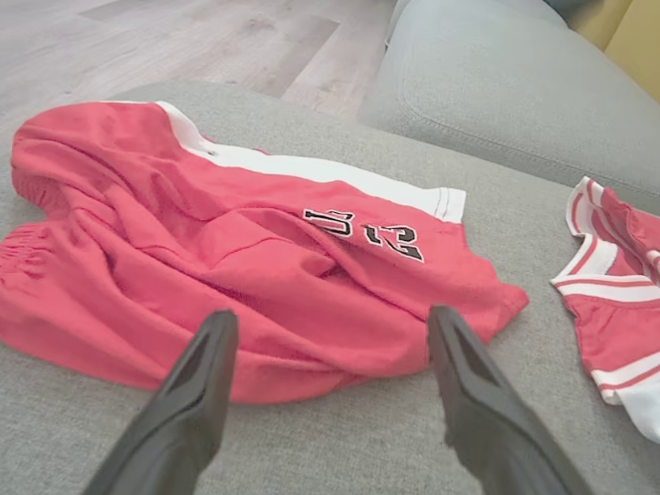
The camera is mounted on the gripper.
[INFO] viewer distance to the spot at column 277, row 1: 233.7cm
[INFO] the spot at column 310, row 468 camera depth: 17.8cm
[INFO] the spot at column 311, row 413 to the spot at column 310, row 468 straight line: 2.2cm
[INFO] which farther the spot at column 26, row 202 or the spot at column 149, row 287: the spot at column 26, row 202
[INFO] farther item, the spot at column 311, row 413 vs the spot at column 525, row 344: the spot at column 525, row 344
